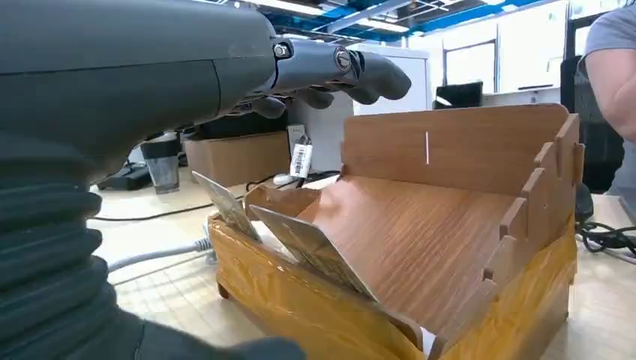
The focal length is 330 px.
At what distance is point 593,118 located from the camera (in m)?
0.905

